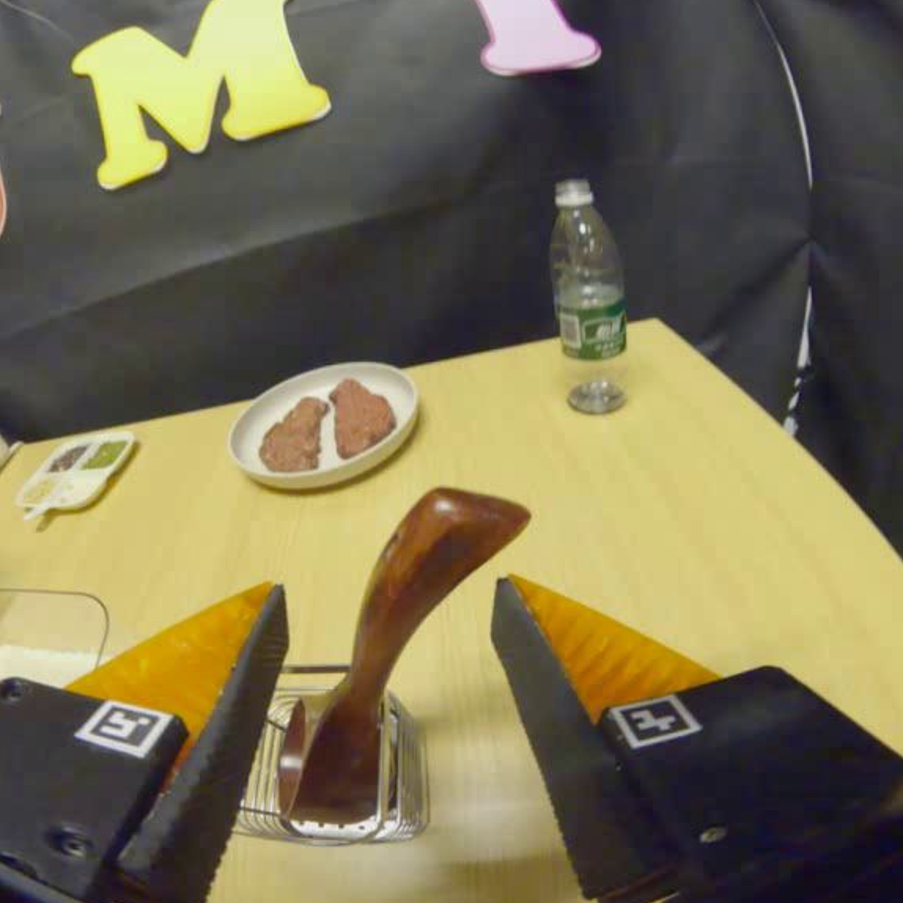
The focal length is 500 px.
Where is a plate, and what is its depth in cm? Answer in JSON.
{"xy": [379, 376], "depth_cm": 54.7}
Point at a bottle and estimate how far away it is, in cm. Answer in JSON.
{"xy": [589, 282], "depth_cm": 36.7}
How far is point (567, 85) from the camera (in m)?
0.520
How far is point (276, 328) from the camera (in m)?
0.679
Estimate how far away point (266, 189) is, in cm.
59.9
